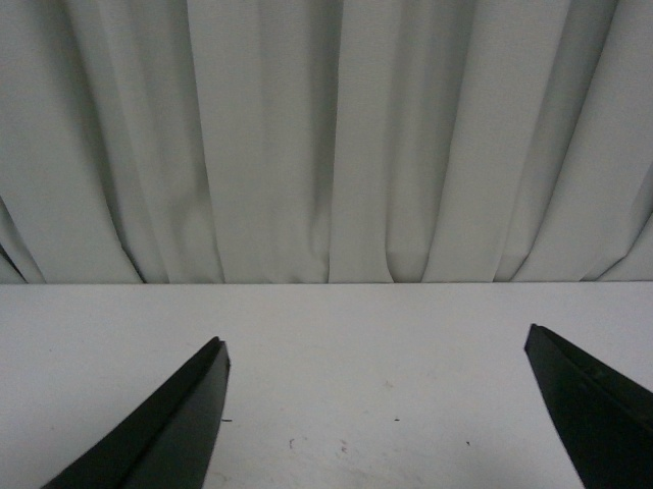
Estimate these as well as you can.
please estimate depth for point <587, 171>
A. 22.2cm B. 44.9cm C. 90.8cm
B
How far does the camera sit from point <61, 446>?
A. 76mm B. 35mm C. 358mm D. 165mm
C
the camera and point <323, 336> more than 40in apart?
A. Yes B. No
B
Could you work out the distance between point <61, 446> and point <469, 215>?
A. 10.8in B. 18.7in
B
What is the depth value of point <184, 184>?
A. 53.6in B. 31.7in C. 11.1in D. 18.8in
D
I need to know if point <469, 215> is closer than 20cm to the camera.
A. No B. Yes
A
